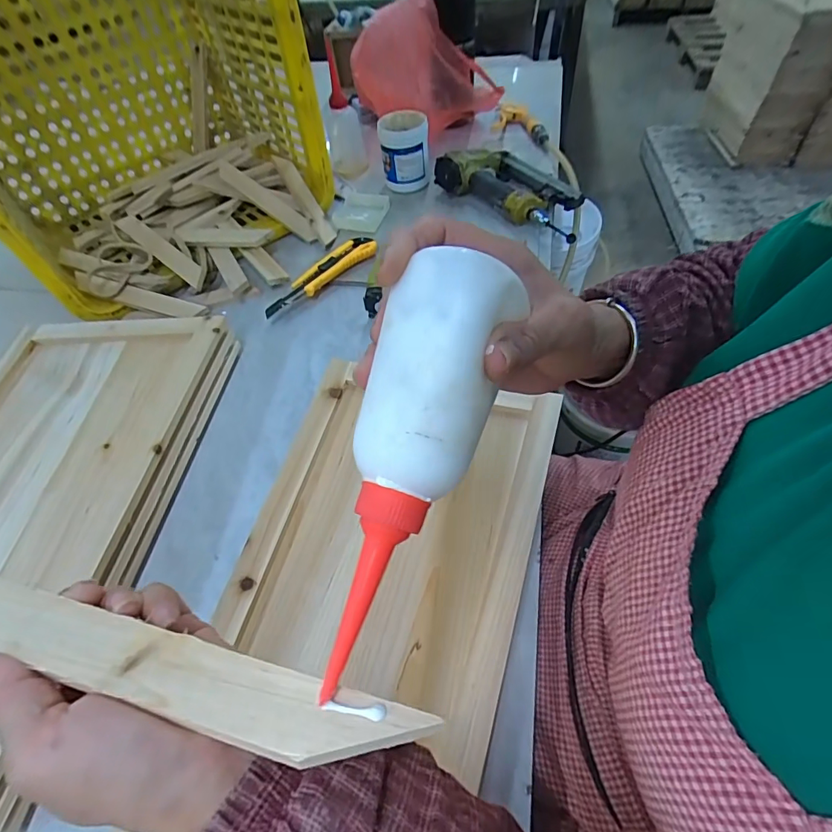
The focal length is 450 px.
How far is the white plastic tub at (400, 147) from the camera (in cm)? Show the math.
Edges: (402, 110), (405, 193)
Actual size across the line of sight ≈ 13.5 cm
Apparent size = sqrt((405 - 402)^2 + (193 - 110)^2) = 83 px
Depth = focal length * actual size / apparent size = 450 * 13.5 / 83 = 73.2 cm
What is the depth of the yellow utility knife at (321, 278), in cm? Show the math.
Edges: (265, 311), (373, 239)
Actual size across the line of sight ≈ 17.9 cm
Apparent size = sqrt((373 - 265)^2 + (311 - 239)^2) = 130 px
Depth = focal length * actual size / apparent size = 450 * 17.9 / 130 = 62.0 cm
